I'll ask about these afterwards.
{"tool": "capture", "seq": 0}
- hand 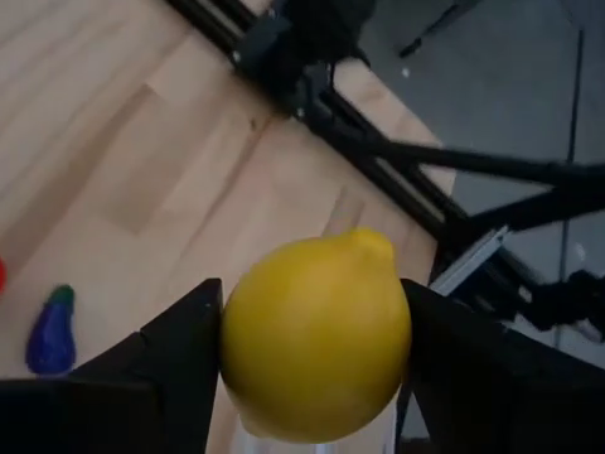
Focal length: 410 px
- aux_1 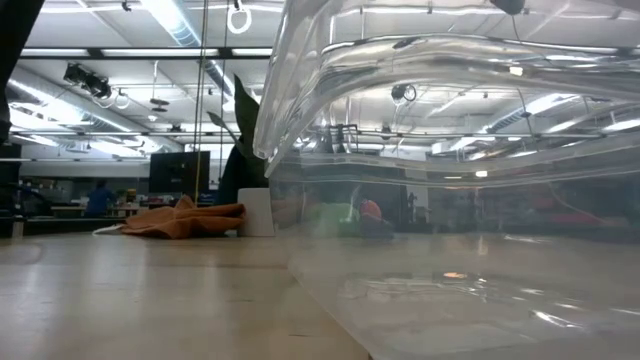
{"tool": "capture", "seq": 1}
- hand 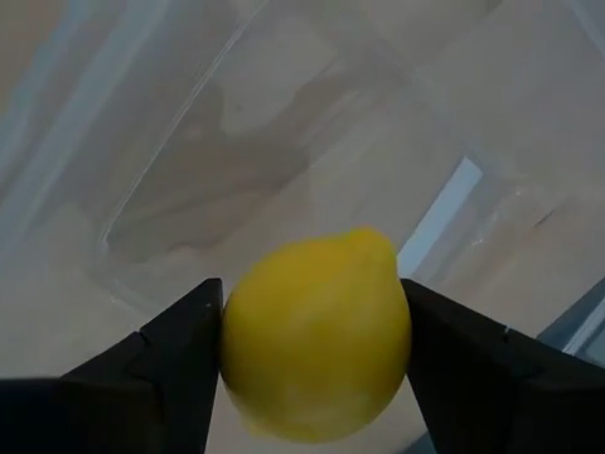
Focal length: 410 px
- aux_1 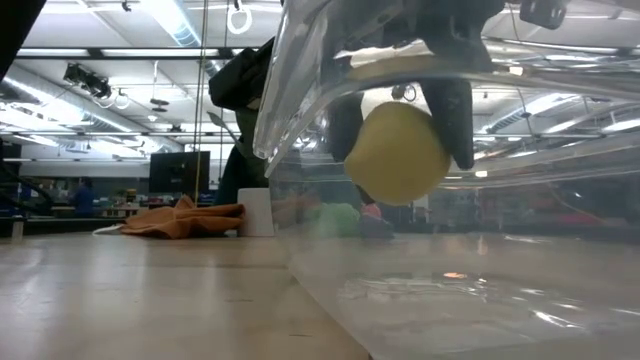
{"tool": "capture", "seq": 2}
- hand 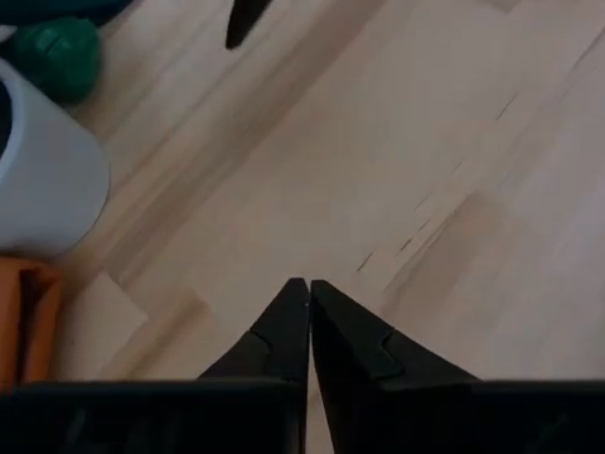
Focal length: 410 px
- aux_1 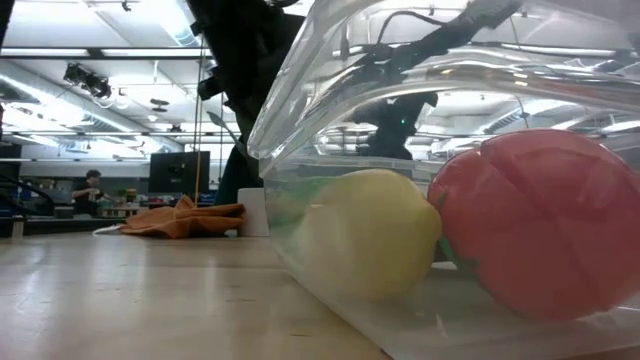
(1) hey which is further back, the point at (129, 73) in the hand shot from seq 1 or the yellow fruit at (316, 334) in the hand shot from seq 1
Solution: point at (129, 73) in the hand shot from seq 1
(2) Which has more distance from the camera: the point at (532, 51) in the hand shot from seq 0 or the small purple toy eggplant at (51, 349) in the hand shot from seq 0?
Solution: point at (532, 51) in the hand shot from seq 0
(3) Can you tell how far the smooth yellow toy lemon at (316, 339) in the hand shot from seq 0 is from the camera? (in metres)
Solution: 0.08
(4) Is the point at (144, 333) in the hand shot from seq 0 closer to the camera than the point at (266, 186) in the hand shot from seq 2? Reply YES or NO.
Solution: YES
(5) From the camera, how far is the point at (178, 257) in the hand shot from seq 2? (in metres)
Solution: 0.23
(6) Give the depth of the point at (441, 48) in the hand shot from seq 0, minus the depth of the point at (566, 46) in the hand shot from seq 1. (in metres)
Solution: 2.34
